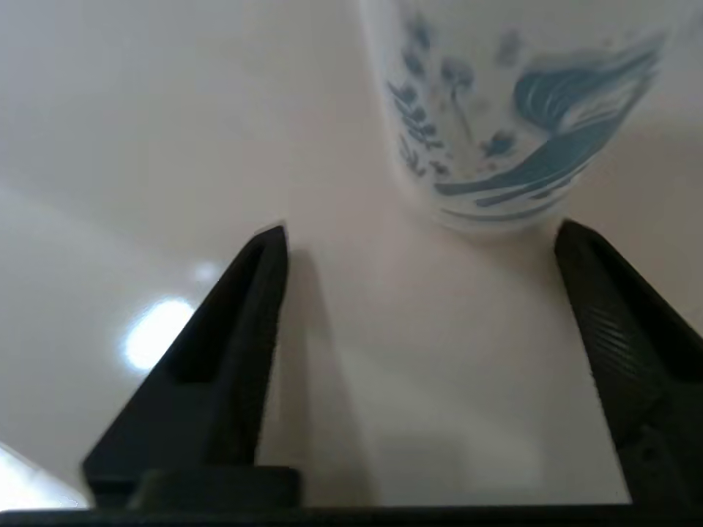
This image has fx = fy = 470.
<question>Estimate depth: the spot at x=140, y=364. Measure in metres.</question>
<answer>It's 0.136 metres away.</answer>
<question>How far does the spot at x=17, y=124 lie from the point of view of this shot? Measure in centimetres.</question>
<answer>The camera is 16.9 centimetres from the spot at x=17, y=124.</answer>
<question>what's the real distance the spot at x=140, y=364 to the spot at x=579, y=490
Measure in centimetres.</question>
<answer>Looks like 11.7 centimetres.</answer>
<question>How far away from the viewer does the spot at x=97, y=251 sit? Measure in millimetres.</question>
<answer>Depth: 149 millimetres.</answer>
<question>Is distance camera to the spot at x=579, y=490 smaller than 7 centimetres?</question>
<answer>no</answer>
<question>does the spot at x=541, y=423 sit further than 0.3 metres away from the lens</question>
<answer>no</answer>
